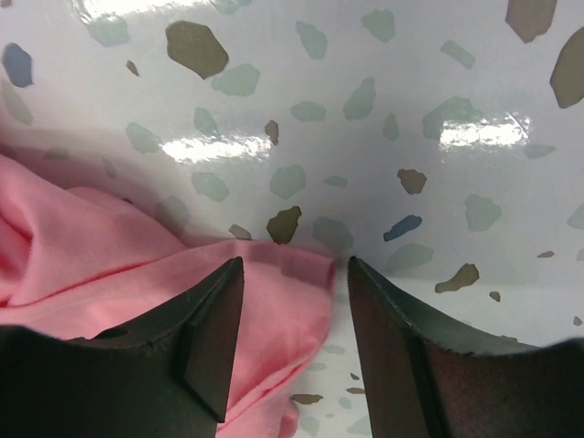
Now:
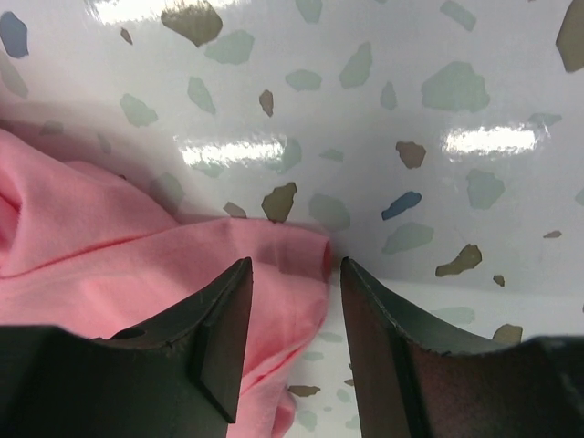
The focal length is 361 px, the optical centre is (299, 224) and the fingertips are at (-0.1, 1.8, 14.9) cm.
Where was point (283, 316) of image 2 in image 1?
[288, 331]
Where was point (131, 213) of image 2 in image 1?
[139, 240]
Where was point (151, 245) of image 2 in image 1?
[158, 270]
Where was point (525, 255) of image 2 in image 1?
[520, 273]
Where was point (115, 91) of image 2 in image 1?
[121, 120]
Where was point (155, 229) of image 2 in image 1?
[162, 254]
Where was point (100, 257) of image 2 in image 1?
[110, 283]
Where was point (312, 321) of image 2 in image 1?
[316, 336]
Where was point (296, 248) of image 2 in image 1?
[300, 267]
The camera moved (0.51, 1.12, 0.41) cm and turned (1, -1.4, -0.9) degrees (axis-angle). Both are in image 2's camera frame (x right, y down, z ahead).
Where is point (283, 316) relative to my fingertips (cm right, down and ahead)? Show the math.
Same point in image 1: (288, 331)
Lens distortion: small
Corrected for the turn = (288, 331) rotated by (-1, 1.4, 0.9) degrees = (295, 338)
Shift in y = 338 - 316 = 22 px
Pixels from centre = 338 - 224 = 114 px
Depth = (focal length * move down - pixels from centre * move ahead) / shift = (361 * 1.12 - 114 * 0.41) / 22 = (404.32 - 46.74) / 22 = 357.58 / 22 = 16.3 cm
Right of the camera = (x - centre x) * depth / focal length = (283 - 299) * 16.3 / 361 = -0.7 cm
Down from the camera = (y - centre y) * depth / focal length = (316 - 224) * 16.3 / 361 = 4.2 cm
Offset = (right, down, depth) - fingertips = (-0.7, 4.2, 16.3) - (-0.1, 1.8, 14.9) = (-0.6, 2.4, 1.4) cm
Is that point where the fingertips would close? no
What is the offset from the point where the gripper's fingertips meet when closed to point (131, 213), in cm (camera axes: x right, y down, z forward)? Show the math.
Same point in image 1: (139, 240)
Lens distortion: small
Corrected for the turn = (139, 240) rotated by (-1, 1.4, 0.9) degrees = (149, 244)
Shift in y = 244 - 213 = 31 px
Pixels from centre = 244 - 224 = 20 px
Depth = (focal length * move down - pixels from centre * move ahead) / shift = (361 * 1.12 - 20 * 0.41) / 31 = (404.32 - 8.2) / 31 = 396.12 / 31 = 12.8 cm
Right of the camera = (x - centre x) * depth / focal length = (131 - 299) * 12.8 / 361 = -6.0 cm
Down from the camera = (y - centre y) * depth / focal length = (213 - 224) * 12.8 / 361 = -0.4 cm
Offset = (right, down, depth) - fingertips = (-6.0, -0.4, 12.8) - (-0.1, 1.8, 14.9) = (-5.9, -2.2, -2.1) cm
Is that point where the fingertips would close? no
